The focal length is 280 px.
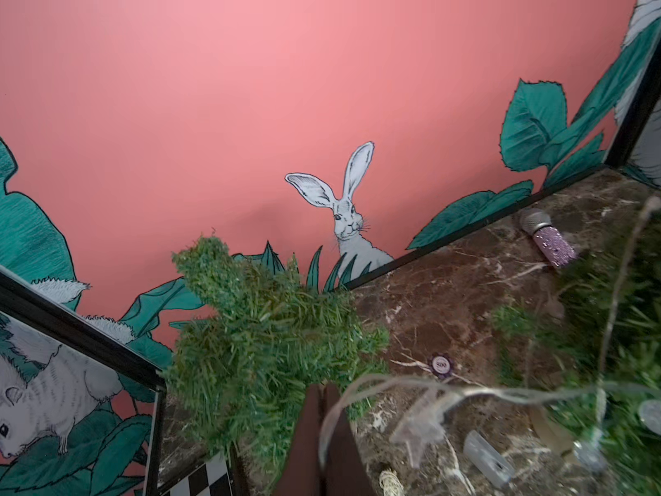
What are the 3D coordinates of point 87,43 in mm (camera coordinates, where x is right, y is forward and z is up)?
(-273, 297, 216)

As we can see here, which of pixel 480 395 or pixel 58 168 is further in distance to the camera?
pixel 480 395

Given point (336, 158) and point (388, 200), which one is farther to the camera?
point (388, 200)

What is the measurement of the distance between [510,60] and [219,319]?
0.59 m

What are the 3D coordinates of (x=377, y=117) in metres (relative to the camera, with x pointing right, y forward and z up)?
(0.079, 0.464, 0.206)

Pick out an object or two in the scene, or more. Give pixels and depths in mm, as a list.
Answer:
- poker chip [442,365]: 488 mm

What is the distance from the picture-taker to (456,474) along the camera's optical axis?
0.40 metres

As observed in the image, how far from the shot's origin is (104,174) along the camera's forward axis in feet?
1.23

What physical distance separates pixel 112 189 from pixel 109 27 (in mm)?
191

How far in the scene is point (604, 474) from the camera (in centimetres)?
36.4

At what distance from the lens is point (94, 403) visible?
0.50 meters

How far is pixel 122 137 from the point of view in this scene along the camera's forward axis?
0.36 metres

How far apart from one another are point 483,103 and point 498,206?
271 mm

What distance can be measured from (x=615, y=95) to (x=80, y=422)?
3.873ft

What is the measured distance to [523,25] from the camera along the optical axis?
0.45 m

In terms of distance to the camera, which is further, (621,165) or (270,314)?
(621,165)

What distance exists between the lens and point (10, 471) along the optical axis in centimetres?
35.1

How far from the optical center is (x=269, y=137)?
42.4 cm
